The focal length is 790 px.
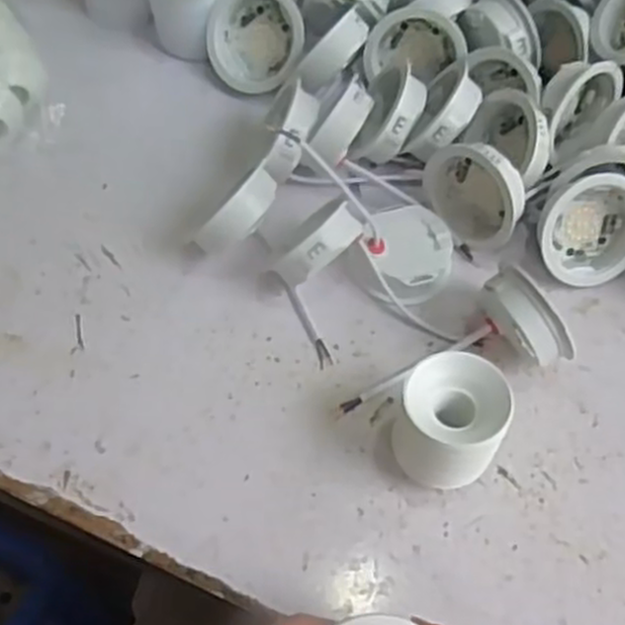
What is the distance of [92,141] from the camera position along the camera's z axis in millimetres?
577

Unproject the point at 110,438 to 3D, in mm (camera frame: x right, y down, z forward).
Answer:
(-122, 76, 470)

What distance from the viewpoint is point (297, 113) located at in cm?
52.5

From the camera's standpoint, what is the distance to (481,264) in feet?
1.78

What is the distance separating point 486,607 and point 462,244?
23.9cm

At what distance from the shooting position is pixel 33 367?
19.26 inches

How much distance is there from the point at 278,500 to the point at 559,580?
16.7 cm

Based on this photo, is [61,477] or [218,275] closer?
[61,477]

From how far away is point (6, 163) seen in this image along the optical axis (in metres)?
0.56

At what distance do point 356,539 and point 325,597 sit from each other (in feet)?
0.12

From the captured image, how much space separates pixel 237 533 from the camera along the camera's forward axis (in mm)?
448

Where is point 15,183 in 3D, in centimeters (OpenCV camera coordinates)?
(-20.8, -8.9, 56.0)

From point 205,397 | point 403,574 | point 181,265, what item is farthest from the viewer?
point 181,265

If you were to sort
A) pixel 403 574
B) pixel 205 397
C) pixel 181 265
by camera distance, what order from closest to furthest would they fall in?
pixel 403 574 → pixel 205 397 → pixel 181 265

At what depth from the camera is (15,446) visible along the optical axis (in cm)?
46.3

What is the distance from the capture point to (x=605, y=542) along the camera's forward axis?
0.45m

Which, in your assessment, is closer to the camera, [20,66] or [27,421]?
[27,421]

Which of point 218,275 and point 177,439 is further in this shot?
point 218,275

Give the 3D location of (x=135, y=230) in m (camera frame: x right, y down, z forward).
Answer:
(-0.120, -0.054, 0.545)

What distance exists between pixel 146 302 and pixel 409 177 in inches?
8.05

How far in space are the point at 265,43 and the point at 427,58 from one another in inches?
4.69

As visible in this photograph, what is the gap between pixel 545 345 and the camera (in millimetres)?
465

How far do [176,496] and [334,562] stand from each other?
10.0 centimetres
